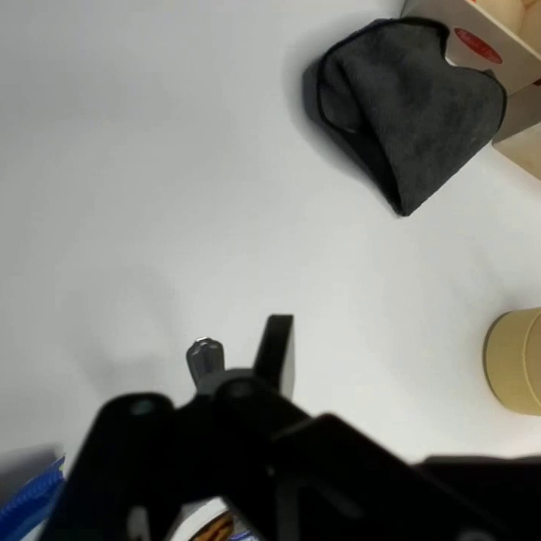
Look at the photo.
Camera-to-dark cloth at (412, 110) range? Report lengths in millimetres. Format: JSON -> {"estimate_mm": 420}
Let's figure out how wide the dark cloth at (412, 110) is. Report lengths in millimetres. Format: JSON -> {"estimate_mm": 135}
